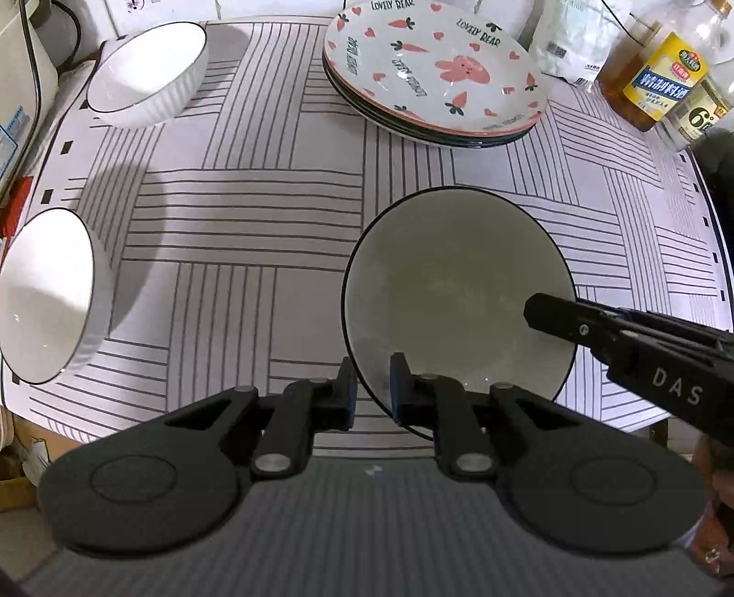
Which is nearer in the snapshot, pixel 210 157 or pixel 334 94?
pixel 210 157

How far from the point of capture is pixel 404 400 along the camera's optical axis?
0.306ft

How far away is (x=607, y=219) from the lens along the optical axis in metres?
0.278

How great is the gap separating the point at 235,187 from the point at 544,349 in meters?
0.232

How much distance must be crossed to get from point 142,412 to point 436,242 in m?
0.221

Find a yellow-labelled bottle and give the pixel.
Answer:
[656, 77]

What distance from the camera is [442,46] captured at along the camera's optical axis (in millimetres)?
279

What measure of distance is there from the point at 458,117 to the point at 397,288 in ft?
0.586

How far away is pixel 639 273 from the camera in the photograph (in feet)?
0.875

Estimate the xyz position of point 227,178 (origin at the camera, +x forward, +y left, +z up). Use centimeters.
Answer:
(24.1, 10.7, 8.4)

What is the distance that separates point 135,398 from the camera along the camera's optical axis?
193 millimetres

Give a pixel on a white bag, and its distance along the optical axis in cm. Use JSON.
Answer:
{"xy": [573, 40], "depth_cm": 26.0}

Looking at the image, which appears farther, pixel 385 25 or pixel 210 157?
pixel 385 25

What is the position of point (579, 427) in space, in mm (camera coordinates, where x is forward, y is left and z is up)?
(64, -49, -32)

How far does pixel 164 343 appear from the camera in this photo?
20.6 cm

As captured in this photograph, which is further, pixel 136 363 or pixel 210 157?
pixel 210 157

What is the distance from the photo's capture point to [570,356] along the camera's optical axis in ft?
0.466

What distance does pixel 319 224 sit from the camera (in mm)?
240

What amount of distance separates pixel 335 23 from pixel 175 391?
1.058ft
